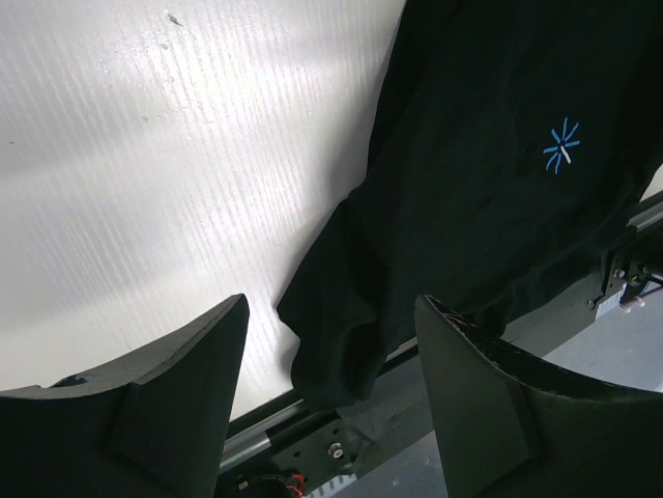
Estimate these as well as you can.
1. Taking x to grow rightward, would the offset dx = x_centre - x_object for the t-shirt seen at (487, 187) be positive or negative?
Negative.
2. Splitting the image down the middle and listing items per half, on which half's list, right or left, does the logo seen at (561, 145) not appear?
Left.
